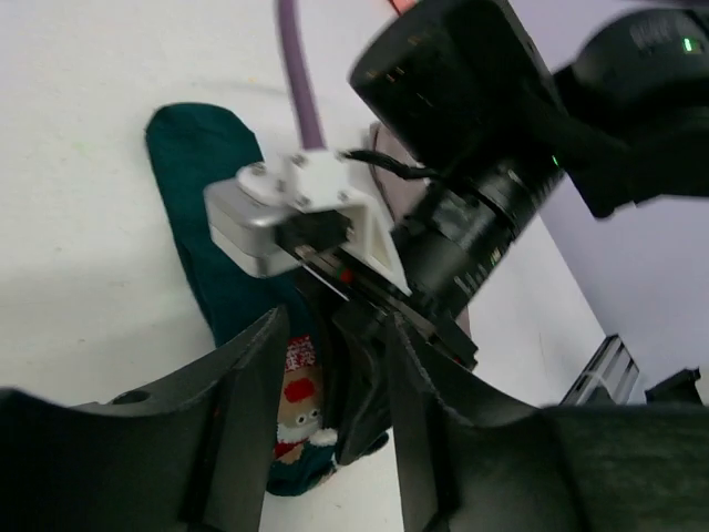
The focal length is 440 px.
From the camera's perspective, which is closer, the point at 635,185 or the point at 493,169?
the point at 635,185

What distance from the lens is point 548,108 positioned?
7.12 inches

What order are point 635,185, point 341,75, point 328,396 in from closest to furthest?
1. point 635,185
2. point 328,396
3. point 341,75

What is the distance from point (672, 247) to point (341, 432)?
0.634 meters

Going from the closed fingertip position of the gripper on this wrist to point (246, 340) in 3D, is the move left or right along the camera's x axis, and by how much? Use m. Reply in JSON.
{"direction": "left", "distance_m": 0.021}

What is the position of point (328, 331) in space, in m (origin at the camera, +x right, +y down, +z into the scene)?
(-0.012, 0.032, 0.220)

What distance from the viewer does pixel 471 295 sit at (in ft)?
0.712

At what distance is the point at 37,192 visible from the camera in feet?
0.712

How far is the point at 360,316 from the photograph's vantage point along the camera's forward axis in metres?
0.180

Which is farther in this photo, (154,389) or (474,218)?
(474,218)

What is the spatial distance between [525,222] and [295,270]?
0.119 meters

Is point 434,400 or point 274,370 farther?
point 274,370

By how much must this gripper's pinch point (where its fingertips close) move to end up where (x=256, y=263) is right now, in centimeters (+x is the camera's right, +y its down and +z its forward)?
(-2.8, -2.0, 0.2)

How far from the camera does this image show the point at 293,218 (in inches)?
5.81

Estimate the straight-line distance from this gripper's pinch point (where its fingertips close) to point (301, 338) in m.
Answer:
0.136

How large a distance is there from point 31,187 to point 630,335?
79.8cm

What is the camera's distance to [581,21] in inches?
26.11

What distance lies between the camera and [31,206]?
21.3 centimetres

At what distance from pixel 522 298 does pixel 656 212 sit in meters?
0.290

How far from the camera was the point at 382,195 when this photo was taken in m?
0.425

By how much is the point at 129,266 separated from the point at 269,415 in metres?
0.167

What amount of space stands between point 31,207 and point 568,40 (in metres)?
0.760

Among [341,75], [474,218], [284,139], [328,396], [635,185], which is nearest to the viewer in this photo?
[635,185]

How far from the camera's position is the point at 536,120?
0.187 m

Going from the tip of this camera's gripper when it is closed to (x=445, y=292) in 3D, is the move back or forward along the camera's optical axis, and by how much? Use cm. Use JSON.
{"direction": "forward", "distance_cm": 5.6}

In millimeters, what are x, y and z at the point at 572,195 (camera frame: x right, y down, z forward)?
(361, -120, 709)

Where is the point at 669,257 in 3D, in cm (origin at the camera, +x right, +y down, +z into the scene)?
(47.4, -1.7, 64.1)
